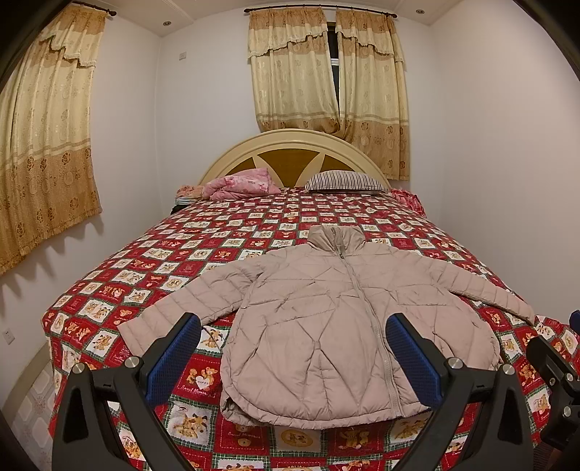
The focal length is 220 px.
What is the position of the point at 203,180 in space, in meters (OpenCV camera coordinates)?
(-0.897, -0.680, 2.037)

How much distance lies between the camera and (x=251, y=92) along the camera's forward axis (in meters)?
1.726

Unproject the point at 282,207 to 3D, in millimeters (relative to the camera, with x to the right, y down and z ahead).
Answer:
(-62, -242, 1303)

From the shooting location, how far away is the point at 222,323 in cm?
42.9

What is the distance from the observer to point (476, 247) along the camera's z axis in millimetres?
1389

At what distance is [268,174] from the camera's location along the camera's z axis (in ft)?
6.253

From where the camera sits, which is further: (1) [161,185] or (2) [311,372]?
(1) [161,185]

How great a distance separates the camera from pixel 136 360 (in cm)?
6.3

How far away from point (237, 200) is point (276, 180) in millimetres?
585

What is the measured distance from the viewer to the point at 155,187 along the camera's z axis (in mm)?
2098

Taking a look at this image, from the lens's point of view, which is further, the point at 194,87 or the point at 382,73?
the point at 194,87

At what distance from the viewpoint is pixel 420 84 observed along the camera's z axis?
1471 mm

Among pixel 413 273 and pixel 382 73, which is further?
pixel 382 73

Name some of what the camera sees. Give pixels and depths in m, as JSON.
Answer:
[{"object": "beige quilted puffer jacket", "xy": [326, 326], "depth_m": 0.352}, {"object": "cream headboard", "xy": [293, 144], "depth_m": 1.846}, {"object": "red patchwork cover", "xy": [163, 279], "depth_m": 0.597}, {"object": "striped pillow", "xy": [344, 180], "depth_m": 1.615}]

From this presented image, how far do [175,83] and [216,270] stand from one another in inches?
94.18

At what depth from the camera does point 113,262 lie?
2.306 feet

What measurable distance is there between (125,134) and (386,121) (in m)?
2.455

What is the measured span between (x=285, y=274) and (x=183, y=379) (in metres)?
0.336
